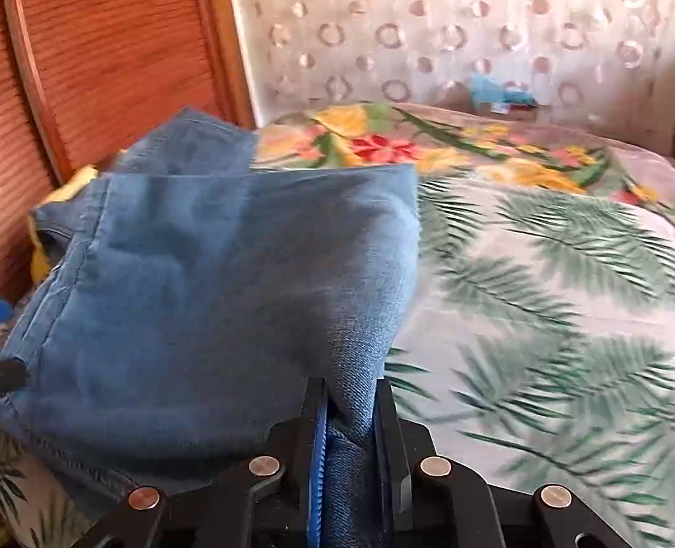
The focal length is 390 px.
### Please tell me the depth of the point at (227, 163) as seen from the camera. I need it in m. Number only.
0.43

### Depth difference? the point at (657, 152) vs. the point at (206, 40). I need it in m. Number only.
0.42

### Using depth, how far is the point at (410, 57) from the point at (290, 42), in m? Number only.
0.67

